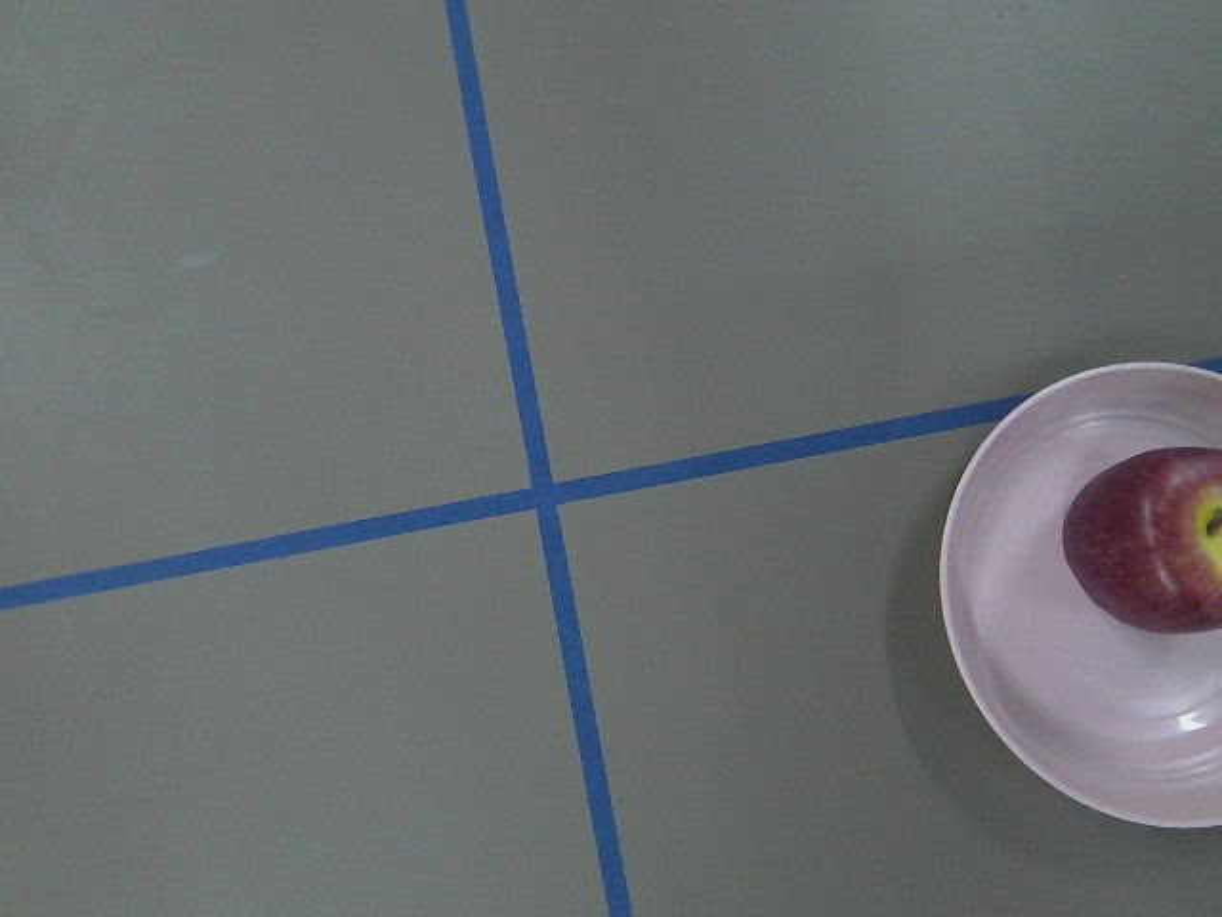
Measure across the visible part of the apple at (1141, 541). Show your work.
Actual size ≈ 7.1 cm
Edge pixels: (1141, 453), (1141, 629)
Apparent size = 629 - 453 = 176 px
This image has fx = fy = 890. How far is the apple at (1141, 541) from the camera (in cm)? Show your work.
Distance from the camera = focal length × actual size / apparent size = 890 × 7.1 / 176 = 35.9 cm
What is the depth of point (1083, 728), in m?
0.39
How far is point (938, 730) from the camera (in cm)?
40.1
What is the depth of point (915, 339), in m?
0.42
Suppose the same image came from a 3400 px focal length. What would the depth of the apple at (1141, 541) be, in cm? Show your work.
Distance from the camera = focal length × actual size / apparent size = 3400 × 7.1 / 176 = 137.2 cm
